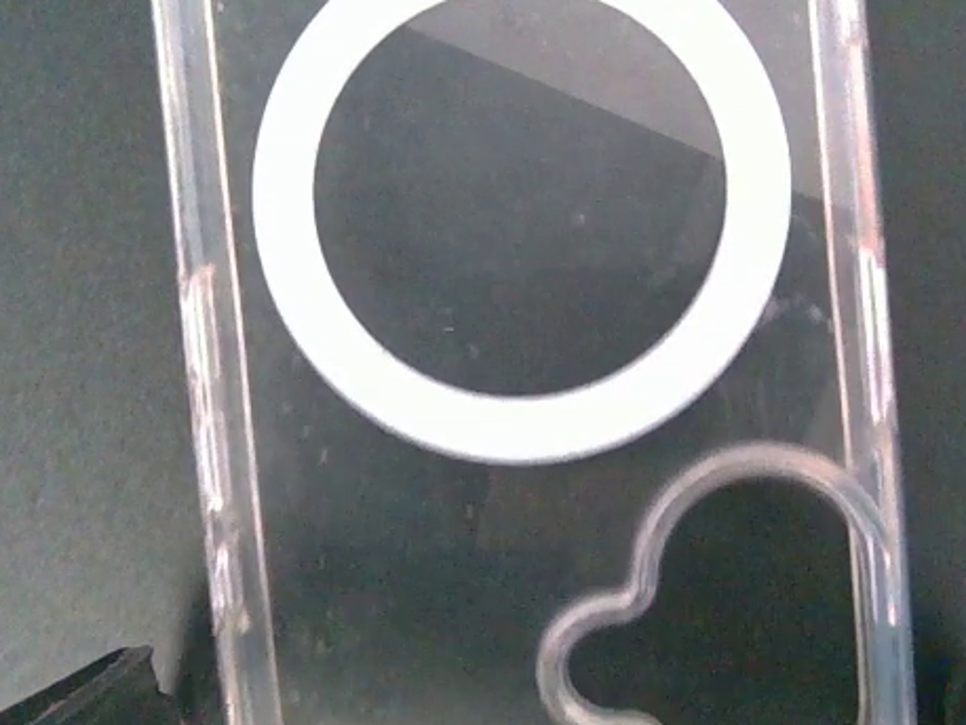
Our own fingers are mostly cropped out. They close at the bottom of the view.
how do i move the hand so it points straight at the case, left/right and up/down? Left 3 mm, up 40 mm.
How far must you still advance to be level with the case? 18 mm.
